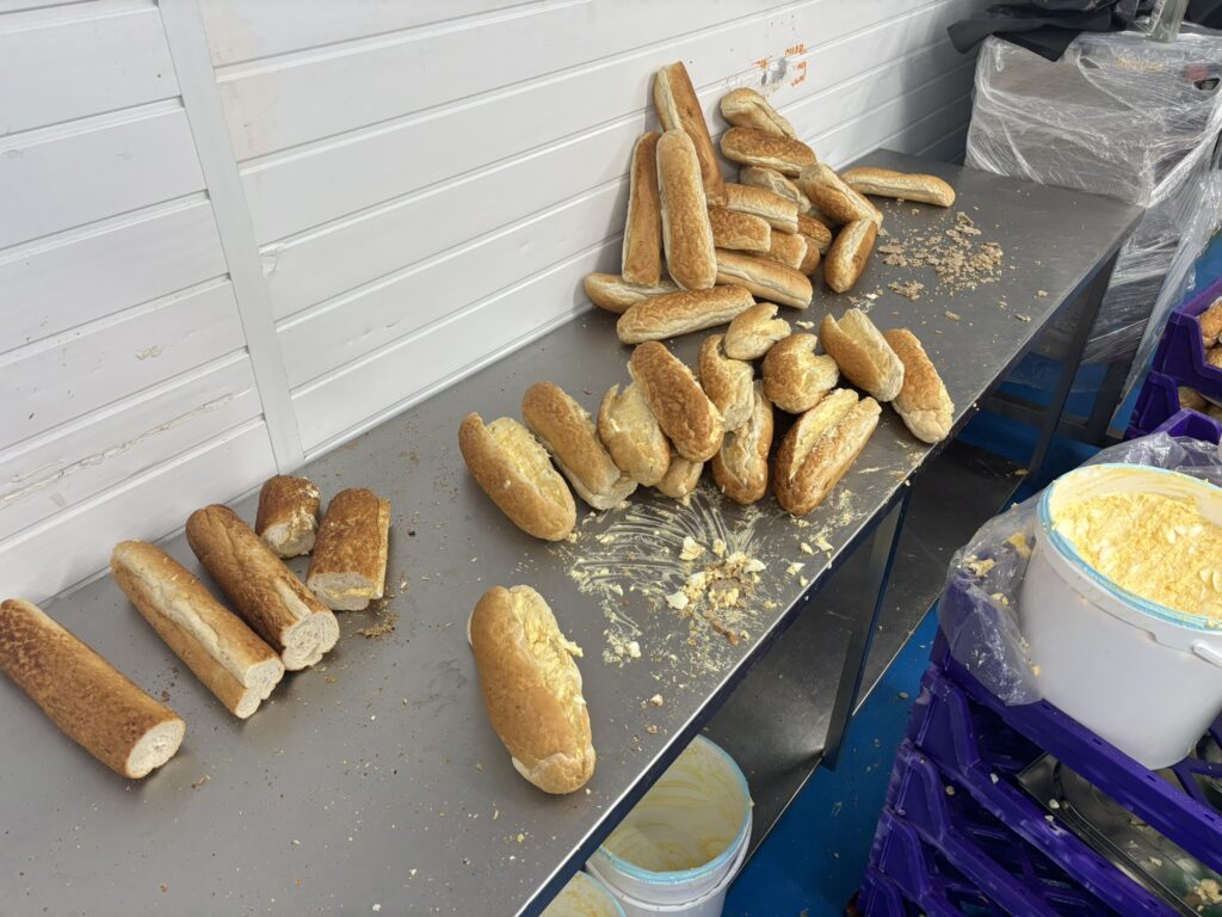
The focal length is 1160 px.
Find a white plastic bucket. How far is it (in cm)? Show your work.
Pixel: (680, 832)
Edge pixels: (621, 903), (736, 765)
Apparent size = sqrt((736 - 621)**2 + (903 - 765)**2) = 180 px
True size ~ 22.5 cm
Distance = focal length * true size / apparent size = 1160 * 22.5 / 180 = 145.0 cm
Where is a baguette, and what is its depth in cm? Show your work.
Pixel: (532, 689)
Edge pixels: (497, 586), (567, 792)
Apparent size = sqrt((567 - 497)**2 + (792 - 586)**2) = 218 px
True size ~ 18.7 cm
Distance = focal length * true size / apparent size = 1160 * 18.7 / 218 = 99.5 cm
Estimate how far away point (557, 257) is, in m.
1.527
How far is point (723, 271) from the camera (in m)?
1.525
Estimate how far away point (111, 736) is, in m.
0.970
